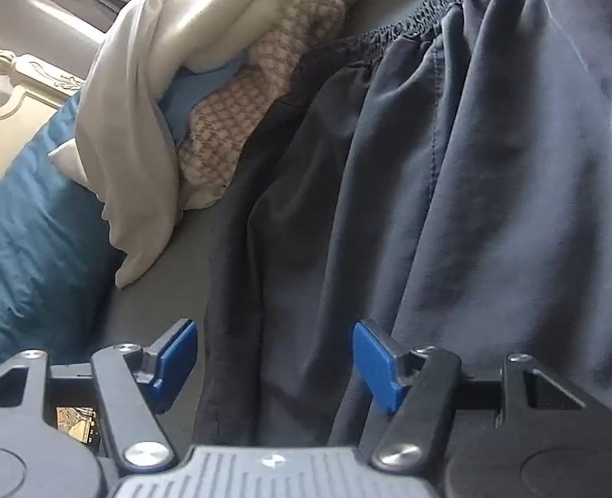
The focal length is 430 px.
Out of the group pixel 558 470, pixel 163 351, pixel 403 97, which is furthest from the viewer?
pixel 403 97

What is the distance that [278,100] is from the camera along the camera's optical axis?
0.342 metres

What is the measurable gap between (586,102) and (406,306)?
11.8 cm

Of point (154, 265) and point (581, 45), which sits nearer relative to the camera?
point (581, 45)

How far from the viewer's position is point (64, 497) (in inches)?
1.66

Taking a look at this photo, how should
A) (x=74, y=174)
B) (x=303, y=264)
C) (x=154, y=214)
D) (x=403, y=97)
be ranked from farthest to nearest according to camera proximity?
(x=74, y=174)
(x=154, y=214)
(x=303, y=264)
(x=403, y=97)

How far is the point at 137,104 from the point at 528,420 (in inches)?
16.40

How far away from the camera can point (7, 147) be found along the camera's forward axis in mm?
1139

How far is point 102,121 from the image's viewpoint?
0.414 meters

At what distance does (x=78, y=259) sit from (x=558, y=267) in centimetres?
70.0

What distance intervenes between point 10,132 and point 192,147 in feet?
3.818

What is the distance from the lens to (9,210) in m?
0.702

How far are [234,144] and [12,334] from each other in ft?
1.669

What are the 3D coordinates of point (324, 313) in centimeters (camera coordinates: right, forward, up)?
(1.1, 24.6, -3.7)

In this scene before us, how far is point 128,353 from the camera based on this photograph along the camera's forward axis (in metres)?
0.096

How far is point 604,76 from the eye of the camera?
0.129 meters

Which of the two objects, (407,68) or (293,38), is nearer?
(407,68)

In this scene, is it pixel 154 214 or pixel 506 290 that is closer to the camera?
pixel 506 290

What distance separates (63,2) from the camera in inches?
50.95

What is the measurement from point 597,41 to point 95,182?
0.556 metres

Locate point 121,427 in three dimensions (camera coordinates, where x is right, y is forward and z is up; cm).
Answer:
(-3.0, 6.3, -3.0)

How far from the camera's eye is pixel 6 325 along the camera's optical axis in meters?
0.571

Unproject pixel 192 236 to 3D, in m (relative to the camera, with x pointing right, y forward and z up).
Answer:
(-0.129, 0.483, 0.014)
